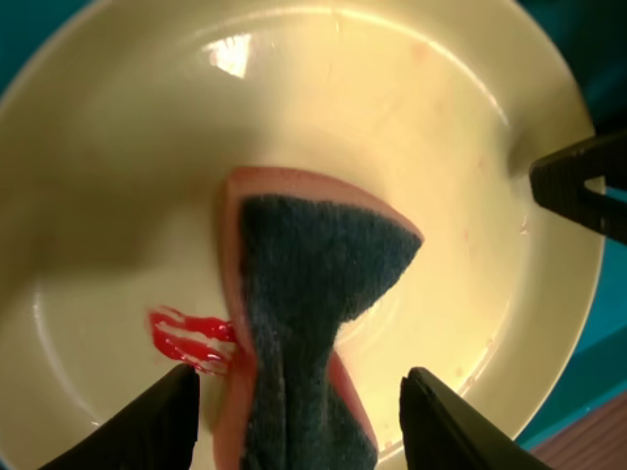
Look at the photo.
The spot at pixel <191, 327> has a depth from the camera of 128 mm.
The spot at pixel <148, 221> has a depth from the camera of 117 mm.
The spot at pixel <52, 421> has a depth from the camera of 116 mm.
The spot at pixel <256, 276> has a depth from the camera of 102 mm.
